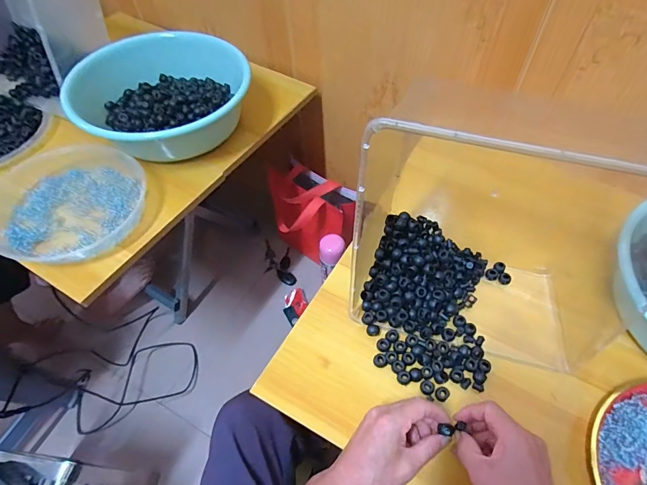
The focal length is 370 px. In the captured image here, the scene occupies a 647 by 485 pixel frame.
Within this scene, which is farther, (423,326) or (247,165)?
(247,165)

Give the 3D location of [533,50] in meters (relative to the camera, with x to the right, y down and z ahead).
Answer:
(0.303, -0.273, 0.530)

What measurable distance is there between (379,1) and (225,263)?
79.4cm

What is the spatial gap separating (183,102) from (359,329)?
1.628ft

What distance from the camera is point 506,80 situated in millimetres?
580

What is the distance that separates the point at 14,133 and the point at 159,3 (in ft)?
1.336

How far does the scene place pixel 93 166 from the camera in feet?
2.280

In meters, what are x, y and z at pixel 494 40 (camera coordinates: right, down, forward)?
(0.253, -0.293, 0.548)

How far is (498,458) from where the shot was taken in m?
0.327

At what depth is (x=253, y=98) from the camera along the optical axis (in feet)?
2.428

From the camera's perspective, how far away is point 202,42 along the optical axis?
68.3 centimetres

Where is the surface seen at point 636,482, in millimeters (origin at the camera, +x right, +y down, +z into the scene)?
(347, 266, 365)

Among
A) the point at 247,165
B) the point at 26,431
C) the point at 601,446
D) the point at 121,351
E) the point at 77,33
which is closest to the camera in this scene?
the point at 601,446

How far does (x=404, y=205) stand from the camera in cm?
67.1

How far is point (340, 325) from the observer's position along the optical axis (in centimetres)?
49.9

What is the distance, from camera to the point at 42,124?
71.1 centimetres

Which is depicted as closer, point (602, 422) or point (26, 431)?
point (602, 422)

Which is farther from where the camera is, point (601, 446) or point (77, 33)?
point (77, 33)

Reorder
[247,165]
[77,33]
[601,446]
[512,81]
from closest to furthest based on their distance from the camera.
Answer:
1. [601,446]
2. [512,81]
3. [77,33]
4. [247,165]

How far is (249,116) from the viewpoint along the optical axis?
731mm

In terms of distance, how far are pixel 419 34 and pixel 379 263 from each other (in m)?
0.379

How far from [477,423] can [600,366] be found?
0.220 meters

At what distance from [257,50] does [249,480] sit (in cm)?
79.0
